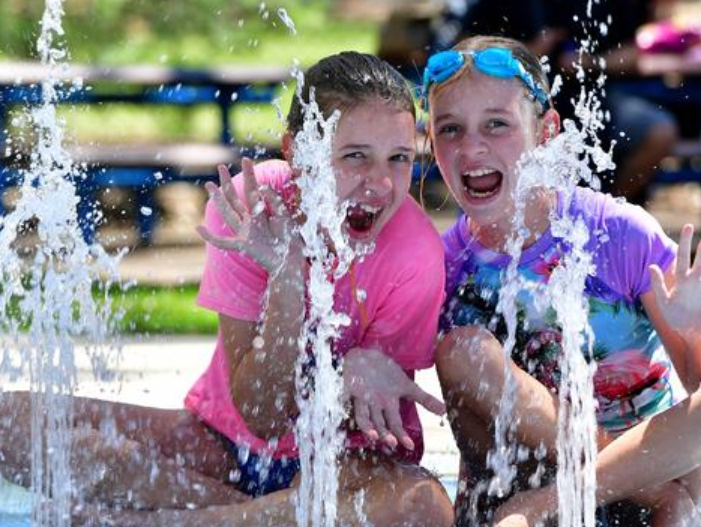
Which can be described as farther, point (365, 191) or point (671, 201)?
point (671, 201)

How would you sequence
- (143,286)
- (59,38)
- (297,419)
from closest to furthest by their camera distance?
(297,419) < (143,286) < (59,38)

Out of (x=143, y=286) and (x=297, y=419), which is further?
(x=143, y=286)

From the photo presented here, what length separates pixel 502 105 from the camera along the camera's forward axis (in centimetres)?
787

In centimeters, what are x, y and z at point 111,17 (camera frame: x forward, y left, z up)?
(2631, 154, 159)

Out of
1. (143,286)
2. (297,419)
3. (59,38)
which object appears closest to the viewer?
(297,419)

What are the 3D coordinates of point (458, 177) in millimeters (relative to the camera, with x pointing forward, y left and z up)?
(7803, -206, 163)

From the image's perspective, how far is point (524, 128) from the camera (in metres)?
7.89

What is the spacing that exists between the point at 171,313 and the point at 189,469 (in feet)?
26.0

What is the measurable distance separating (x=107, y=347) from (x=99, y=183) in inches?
243

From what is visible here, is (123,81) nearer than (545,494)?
No

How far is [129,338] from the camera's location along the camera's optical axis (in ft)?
48.4

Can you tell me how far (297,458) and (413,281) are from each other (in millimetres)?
487

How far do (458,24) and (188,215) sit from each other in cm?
665

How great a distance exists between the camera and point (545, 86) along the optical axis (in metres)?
8.13

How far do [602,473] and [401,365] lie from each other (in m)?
0.42

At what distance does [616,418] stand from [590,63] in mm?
9219

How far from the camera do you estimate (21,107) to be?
19977mm

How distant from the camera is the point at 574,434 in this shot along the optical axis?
24.9ft

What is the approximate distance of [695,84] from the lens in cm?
2033

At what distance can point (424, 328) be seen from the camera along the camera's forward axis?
7.57 metres

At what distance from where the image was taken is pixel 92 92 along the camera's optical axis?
20183 mm

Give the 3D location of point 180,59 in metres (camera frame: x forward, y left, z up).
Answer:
(30.11, 1.25, 1.51)
